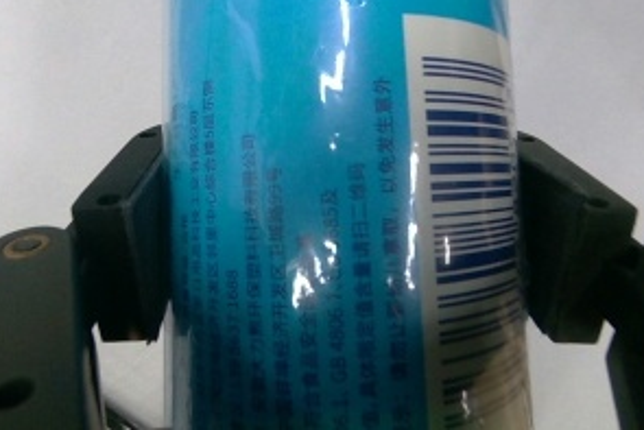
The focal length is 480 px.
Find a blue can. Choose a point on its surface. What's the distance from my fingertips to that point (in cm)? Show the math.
Where the fingertips would meet: at (322, 147), depth: about 10.8 cm
Blue can: at (348, 304), depth: about 6.7 cm
Forward = object depth - fingertip depth = 6.7 - 10.8 = -4.1 cm
Right of the fingertips: about 0.2 cm
Down from the fingertips: about 2.4 cm
Straight-line distance = sqrt(forward^2 + right^2 + down^2) = sqrt((-4.1)^2 + 0.2^2 + 2.4^2) = 4.8 cm
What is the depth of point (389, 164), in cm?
6.9
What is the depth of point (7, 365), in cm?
5.2
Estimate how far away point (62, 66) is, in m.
0.181
